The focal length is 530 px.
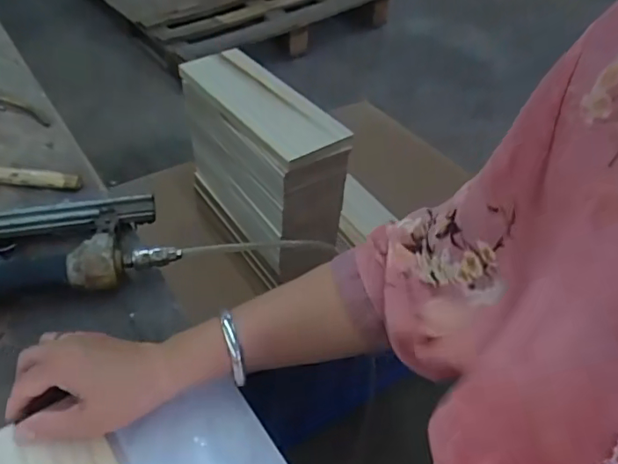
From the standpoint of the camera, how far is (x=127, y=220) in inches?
22.62

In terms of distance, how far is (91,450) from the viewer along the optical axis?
0.394 m

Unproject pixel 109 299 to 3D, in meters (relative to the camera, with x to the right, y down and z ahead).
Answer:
(-0.201, 0.068, 0.517)

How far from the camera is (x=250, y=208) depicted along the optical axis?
2.488 ft

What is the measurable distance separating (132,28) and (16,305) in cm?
199.1

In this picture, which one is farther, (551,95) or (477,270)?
(477,270)

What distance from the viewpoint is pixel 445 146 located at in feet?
6.309

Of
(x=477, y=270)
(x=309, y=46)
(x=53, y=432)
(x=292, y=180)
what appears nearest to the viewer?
(x=477, y=270)

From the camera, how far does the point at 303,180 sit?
2.163 ft

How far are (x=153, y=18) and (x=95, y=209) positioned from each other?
184.7 cm

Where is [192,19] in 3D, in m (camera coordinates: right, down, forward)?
(-0.503, -0.910, 2.227)

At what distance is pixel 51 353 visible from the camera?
40.5cm

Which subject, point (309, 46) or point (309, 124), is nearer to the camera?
point (309, 124)

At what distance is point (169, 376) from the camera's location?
0.402 metres

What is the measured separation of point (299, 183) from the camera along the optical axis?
656 mm

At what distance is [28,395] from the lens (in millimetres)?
397

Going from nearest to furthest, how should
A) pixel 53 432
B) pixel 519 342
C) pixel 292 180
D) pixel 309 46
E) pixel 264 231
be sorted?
1. pixel 519 342
2. pixel 53 432
3. pixel 292 180
4. pixel 264 231
5. pixel 309 46

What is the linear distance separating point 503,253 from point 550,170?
6.3 centimetres

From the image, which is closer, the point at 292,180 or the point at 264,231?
the point at 292,180

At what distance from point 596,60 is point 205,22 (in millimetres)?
2244

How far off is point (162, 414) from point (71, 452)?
72 millimetres

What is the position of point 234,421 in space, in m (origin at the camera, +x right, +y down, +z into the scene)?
(-0.061, 0.152, 0.423)

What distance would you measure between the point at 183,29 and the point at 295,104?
5.464 ft
